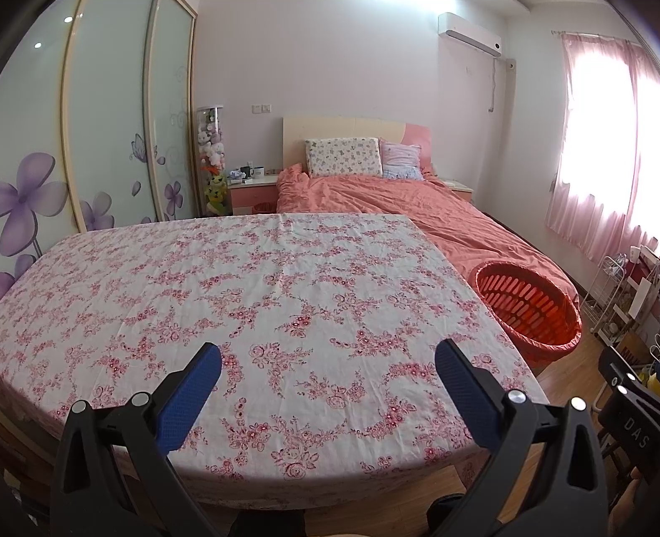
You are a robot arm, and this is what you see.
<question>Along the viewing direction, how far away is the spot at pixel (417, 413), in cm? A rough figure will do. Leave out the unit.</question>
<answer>21</answer>
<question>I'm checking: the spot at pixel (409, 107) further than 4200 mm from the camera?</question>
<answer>No</answer>
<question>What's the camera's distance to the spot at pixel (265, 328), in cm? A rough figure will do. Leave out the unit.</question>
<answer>30</answer>
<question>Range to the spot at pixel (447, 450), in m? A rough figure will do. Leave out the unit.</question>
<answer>0.17</answer>
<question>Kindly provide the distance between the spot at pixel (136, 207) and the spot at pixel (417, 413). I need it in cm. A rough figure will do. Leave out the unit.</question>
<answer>170</answer>
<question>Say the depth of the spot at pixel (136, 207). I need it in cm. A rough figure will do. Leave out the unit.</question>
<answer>122</answer>
